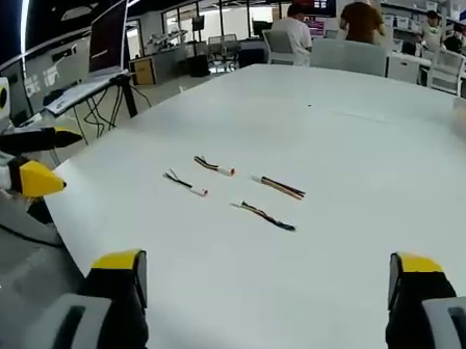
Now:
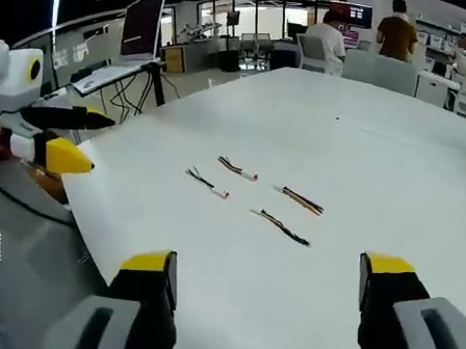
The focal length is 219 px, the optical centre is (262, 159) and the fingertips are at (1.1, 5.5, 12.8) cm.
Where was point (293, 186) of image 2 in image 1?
[271, 175]
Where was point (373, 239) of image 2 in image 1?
[360, 217]
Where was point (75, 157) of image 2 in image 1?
[47, 177]
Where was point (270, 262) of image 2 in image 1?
[257, 252]
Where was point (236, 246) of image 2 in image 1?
[220, 241]
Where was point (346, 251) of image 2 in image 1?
[335, 233]
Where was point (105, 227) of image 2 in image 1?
[91, 242]
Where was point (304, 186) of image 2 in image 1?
[282, 174]
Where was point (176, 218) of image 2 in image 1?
[157, 222]
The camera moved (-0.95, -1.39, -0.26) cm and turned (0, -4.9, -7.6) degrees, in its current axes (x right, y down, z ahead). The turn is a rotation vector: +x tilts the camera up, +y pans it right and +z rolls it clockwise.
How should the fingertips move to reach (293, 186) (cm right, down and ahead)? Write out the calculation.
Same point in image 1: (271, 175)
Lens distortion: small
Corrected for the turn = (271, 175) rotated by (0, 4.9, 7.6) degrees = (288, 177)
Shift in y = 177 − 186 = -9 px, too small to triangulate
Depth ≈ 33.8 cm
Right of the camera = (x − centre x) × depth ÷ focal length = (293 − 262) × 33.8 ÷ 219 = 4.8 cm
Down from the camera = (y − centre y) × depth ÷ focal length = (186 − 159) × 33.8 ÷ 219 = 4.2 cm
Offset = (right, down, depth) − fingertips = (4.8, 4.2, 33.8) − (1.1, 5.5, 12.8) = (3.7, -1.3, 21.0) cm
Between the fingers? no
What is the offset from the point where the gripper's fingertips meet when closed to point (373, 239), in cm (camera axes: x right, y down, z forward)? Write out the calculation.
Same point in image 1: (360, 217)
Lens distortion: too large to triangulate
Depth ≈ 24.7 cm
Right of the camera ≈ 14.6 cm
Down from the camera ≈ 10.5 cm
Offset = (right, down, depth) − fingertips = (14.6, 10.5, 24.7) − (1.1, 5.5, 12.8) = (13.5, 5.0, 11.9) cm
Between the fingers? no
